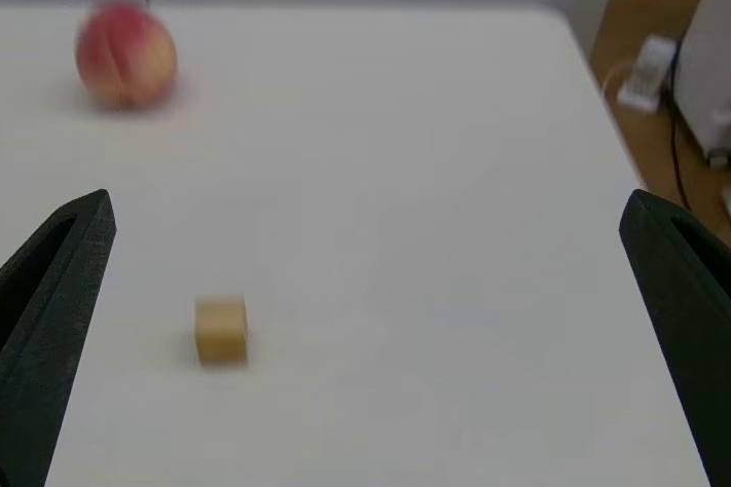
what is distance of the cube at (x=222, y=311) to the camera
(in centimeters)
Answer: The camera is 36.1 cm from the cube at (x=222, y=311).
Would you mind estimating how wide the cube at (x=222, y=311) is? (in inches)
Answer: Something like 1.1 in.
